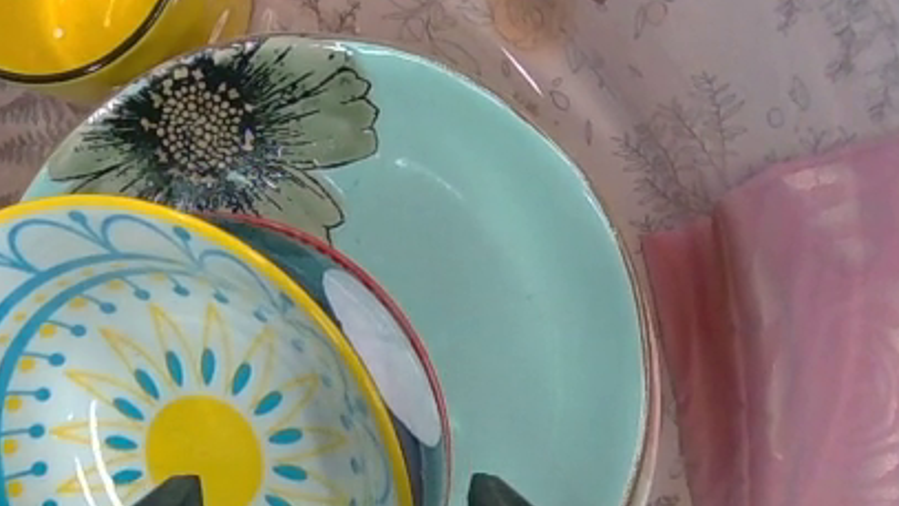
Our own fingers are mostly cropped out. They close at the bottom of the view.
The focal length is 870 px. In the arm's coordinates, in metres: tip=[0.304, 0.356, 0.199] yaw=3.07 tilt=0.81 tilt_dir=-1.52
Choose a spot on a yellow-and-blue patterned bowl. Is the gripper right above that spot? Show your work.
Yellow-and-blue patterned bowl: at (91, 350)
Going straight down, the gripper lands at: (356, 462)
Gap right in the image ≈ -0.066 m
Gap up in the image ≈ 0.022 m
Image right, in the arm's axes = (cos(yaw), sin(yaw)) = (cos(3.07), sin(3.07)) = (-0.997, 0.072)
Image up, in the arm's axes = (-sin(yaw), cos(yaw)) = (-0.072, -0.997)
Move = gap right · image right + gap up · image up = -0.066 · (-0.997, 0.072) + 0.022 · (-0.072, -0.997) = (0.064, -0.027) m
Target = tip + move = (0.304, 0.356) + (0.064, -0.027) = (0.368, 0.329) m
Length of the move = √(0.064² + (-0.027)²) = 0.069 m
Lined up (within 0.02 m)? 0.069 ≥ 0.02, so no
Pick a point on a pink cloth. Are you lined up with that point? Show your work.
Pink cloth: at (853, 478)
Going straight down, the gripper lands at: (356, 462)
Gap right in the image ≈ 0.157 m
Gap up in the image ≈ -0.024 m
Image right, in the arm's axes = (cos(yaw), sin(yaw)) = (cos(3.07), sin(3.07)) = (-0.997, 0.072)
Image up, in the arm's axes = (-sin(yaw), cos(yaw)) = (-0.072, -0.997)
Move = gap right · image right + gap up · image up = 0.157 · (-0.997, 0.072) + (-0.024) · (-0.072, -0.997) = (-0.155, 0.035) m
Target = tip + move = (0.304, 0.356) + (-0.155, 0.035) = (0.149, 0.391) m
Length of the move = √((-0.155)² + 0.035²) = 0.159 m
Lined up (within 0.02 m)? 0.159 ≥ 0.02, so no
